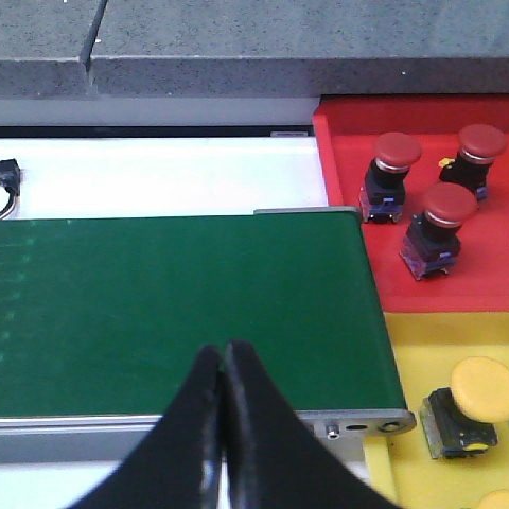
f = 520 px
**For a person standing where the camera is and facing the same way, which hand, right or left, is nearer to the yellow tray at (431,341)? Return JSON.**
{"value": "right"}

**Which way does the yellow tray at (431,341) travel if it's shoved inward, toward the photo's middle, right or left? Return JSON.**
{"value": "left"}

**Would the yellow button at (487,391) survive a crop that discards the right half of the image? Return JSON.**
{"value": "no"}

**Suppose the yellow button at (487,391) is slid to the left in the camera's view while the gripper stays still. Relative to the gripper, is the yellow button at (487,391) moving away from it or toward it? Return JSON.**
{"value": "toward it"}

